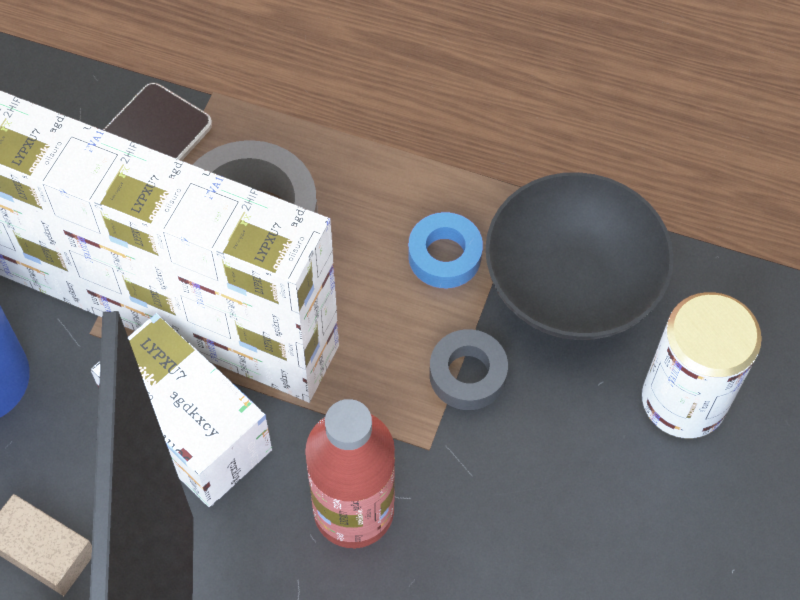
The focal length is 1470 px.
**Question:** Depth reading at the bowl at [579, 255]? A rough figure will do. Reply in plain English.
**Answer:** About 118 centimetres.

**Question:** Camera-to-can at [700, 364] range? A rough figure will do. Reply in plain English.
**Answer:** It's 101 centimetres away.

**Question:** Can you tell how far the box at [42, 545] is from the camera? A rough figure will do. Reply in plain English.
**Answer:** I'd estimate 105 centimetres.

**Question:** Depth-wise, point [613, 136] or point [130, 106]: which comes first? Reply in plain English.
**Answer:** That's point [130, 106].

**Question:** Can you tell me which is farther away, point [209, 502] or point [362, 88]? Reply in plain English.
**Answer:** My answer is point [362, 88].

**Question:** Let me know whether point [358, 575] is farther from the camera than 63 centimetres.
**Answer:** Yes

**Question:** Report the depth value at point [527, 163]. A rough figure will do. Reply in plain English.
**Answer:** Close to 213 centimetres.

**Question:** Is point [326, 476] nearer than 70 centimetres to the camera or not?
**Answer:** No

